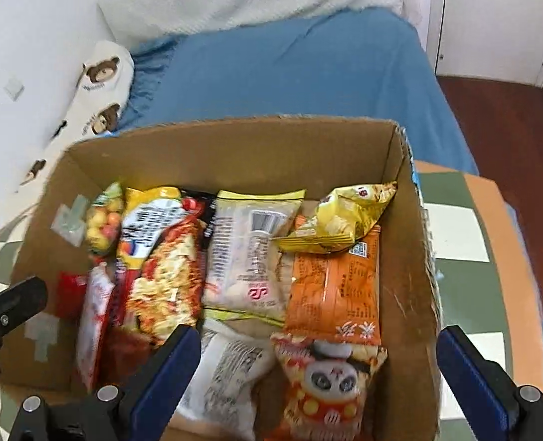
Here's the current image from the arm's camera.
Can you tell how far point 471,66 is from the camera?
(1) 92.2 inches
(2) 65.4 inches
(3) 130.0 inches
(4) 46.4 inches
(2)
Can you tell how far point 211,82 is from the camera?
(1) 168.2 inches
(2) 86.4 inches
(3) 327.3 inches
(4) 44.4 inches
(4)
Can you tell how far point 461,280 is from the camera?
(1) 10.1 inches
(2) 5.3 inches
(1)
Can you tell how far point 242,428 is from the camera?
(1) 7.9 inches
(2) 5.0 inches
(1)
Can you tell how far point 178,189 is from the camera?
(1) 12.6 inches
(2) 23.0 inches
(1)
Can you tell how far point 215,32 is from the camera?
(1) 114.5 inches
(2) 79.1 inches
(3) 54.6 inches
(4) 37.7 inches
(3)
